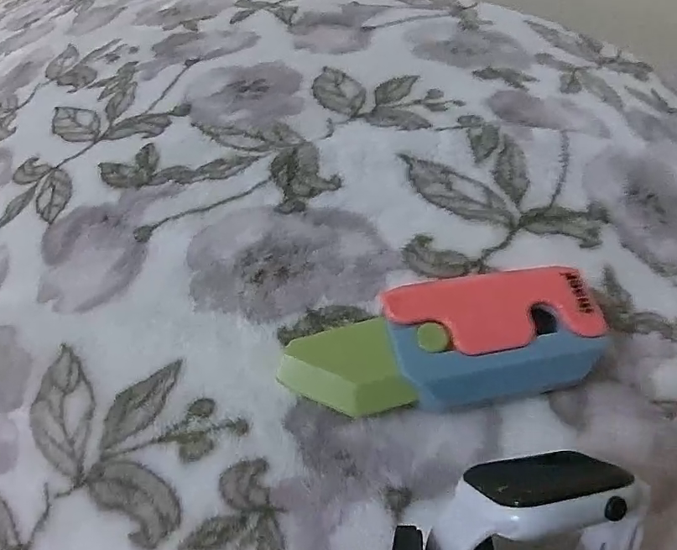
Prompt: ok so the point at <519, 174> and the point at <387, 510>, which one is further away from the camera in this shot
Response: the point at <519, 174>

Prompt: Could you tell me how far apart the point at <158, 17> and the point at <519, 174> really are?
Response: 29.4 cm

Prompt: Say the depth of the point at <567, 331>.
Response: 15.2 cm

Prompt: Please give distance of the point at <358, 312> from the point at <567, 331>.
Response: 7.0 cm

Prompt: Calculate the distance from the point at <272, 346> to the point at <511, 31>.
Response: 28.2 cm

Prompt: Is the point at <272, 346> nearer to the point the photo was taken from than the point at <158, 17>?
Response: yes

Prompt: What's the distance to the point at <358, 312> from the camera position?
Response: 17.8 cm

